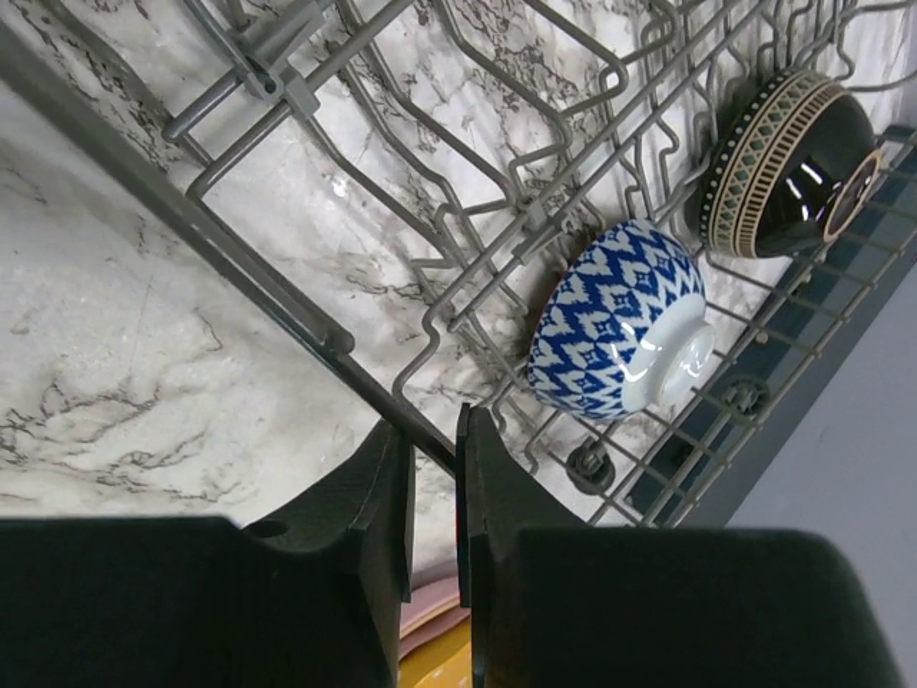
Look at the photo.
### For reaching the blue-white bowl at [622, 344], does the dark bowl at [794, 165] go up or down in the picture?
Down.

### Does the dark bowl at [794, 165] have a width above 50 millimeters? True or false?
True.

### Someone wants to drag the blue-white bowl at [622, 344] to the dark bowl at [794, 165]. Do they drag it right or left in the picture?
Right.

